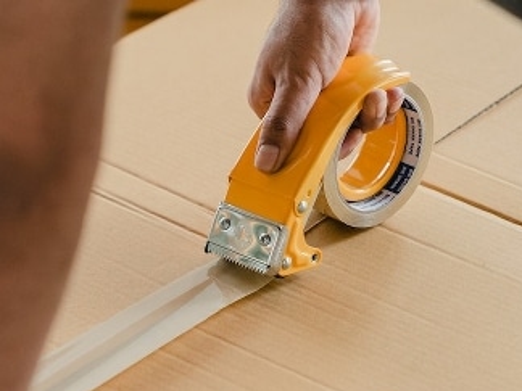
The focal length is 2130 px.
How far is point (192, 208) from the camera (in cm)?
142.7
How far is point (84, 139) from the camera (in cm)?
91.2
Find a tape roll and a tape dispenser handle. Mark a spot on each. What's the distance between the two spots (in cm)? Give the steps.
Tape roll: at (381, 168), depth ≈ 144.6 cm
Tape dispenser handle: at (314, 160), depth ≈ 133.1 cm
Offset across the image ≈ 5.3 cm
Depth offset = 144.6 - 133.1 = 11.5 cm
Total distance = sqrt(offset across the image^2 + depth offset^2) = sqrt(5.3^2 + 11.5^2) = 12.7 cm
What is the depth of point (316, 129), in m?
1.34
